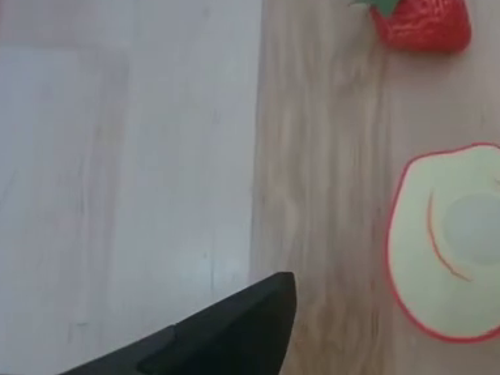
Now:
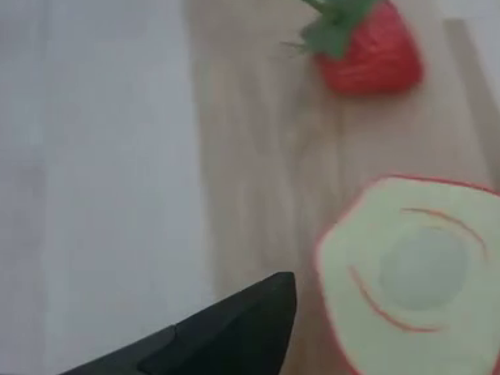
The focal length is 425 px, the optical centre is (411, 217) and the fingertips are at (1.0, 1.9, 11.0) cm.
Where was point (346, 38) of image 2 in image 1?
out of view
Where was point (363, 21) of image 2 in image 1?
out of view
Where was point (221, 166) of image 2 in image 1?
[273, 94]
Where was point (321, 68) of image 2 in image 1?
[375, 20]
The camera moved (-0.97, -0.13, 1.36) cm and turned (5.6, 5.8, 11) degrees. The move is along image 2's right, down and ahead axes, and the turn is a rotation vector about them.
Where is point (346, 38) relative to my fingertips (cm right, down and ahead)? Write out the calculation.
In image 1: out of view, so can't triangulate
Estimated depth ≈ 11.6 cm
Right of the camera = (x − centre x) × depth / focal length = (346 − 411) × 11.6 / 425 = -1.8 cm
Down from the camera = (y − centre y) × depth / focal length = (38 − 217) × 11.6 / 425 = -4.9 cm
From the fingertips = (right, down, depth) − fingertips = (-1.8, -4.9, 11.6) − (1.0, 1.9, 11.0) = (-2.8, -6.8, 0.6) cm
Between the fingers? no
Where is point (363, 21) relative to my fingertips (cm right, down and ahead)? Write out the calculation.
In image 1: out of view, so can't triangulate
Estimated depth ≈ 11.7 cm
Right of the camera = (x − centre x) × depth / focal length = (363 − 411) × 11.7 / 425 = -1.3 cm
Down from the camera = (y − centre y) × depth / focal length = (21 − 217) × 11.7 / 425 = -5.4 cm
From the fingertips = (right, down, depth) − fingertips = (-1.3, -5.4, 11.7) − (1.0, 1.9, 11.0) = (-2.3, -7.3, 0.7) cm
Between the fingers? no
